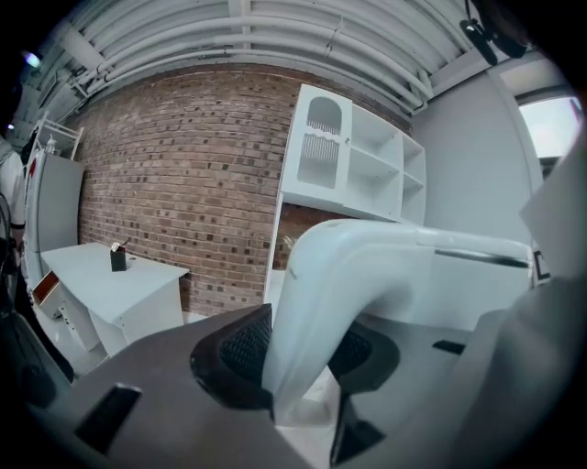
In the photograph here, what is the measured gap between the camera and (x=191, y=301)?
33.74 inches

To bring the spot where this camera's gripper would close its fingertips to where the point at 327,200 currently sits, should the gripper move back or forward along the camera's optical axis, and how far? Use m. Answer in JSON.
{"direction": "forward", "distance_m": 0.503}

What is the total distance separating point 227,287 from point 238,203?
590 millimetres

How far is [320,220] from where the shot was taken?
3.190ft

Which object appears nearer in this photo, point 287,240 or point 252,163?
point 287,240

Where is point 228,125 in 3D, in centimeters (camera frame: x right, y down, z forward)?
(-46.6, -79.8, 79.7)

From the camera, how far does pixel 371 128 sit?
75.5 centimetres

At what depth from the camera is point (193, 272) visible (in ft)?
2.776

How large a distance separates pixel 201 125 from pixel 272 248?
107.2 centimetres

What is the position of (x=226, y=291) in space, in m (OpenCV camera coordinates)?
(-0.482, 0.407, 0.900)

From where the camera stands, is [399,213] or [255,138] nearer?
[399,213]

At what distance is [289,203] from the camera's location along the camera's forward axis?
92.3 cm

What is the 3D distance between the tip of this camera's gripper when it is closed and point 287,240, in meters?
0.642

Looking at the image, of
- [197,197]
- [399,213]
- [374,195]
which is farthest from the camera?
[374,195]

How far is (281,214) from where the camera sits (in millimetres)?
921

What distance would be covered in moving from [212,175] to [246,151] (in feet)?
0.929

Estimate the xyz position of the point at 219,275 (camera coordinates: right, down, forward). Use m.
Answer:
(-0.513, 0.280, 0.883)

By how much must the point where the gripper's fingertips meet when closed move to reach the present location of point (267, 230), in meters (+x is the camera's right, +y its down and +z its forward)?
(-0.180, -0.087, 0.804)

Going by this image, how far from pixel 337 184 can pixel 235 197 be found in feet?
2.091

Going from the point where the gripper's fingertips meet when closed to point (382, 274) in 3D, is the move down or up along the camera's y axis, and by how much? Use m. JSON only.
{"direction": "up", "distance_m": 0.035}

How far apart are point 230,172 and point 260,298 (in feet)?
2.981

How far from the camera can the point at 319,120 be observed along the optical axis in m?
0.578

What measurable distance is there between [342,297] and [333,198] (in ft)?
2.023

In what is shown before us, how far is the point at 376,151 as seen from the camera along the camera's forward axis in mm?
905

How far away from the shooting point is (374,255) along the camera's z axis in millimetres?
60

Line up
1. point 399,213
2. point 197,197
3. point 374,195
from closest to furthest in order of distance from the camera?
point 399,213 < point 197,197 < point 374,195
